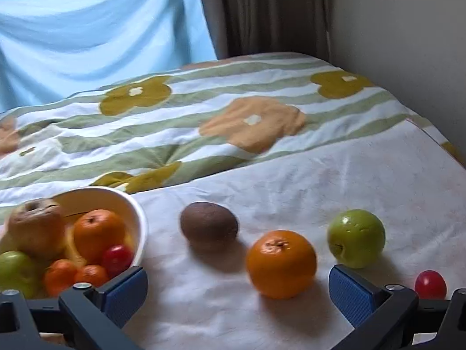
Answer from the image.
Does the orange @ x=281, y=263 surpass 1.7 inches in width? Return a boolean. True
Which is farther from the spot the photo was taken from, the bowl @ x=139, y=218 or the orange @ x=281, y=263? The bowl.
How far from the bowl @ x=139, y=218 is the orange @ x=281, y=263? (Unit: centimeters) 15.1 centimeters.
